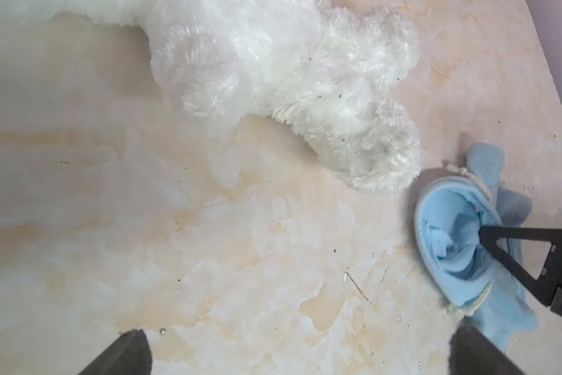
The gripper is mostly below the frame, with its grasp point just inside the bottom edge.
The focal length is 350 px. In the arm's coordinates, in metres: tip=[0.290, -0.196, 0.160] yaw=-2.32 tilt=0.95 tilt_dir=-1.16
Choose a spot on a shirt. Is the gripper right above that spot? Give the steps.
Shirt: at (450, 223)
Where the gripper would land: (174, 323)
Error right in the picture ≈ 0.263 m
Error up in the picture ≈ 0.080 m
Picture right, in the arm's axes = (cos(yaw), sin(yaw)) = (cos(-2.32), sin(-2.32)) = (-0.681, -0.732)
Picture up, in the arm's axes = (-sin(yaw), cos(yaw)) = (0.732, -0.681)
Move = error right × picture right + error up × picture up = 0.263 × (-0.681, -0.732) + 0.080 × (0.732, -0.681) = (-0.121, -0.247) m
New position = tip + move = (0.290, -0.196) + (-0.121, -0.247) = (0.169, -0.443) m
Length of the move = √((-0.121)² + (-0.247)²) = 0.275 m
Lined up (within 0.02 m)? 0.275 ≥ 0.02, so no
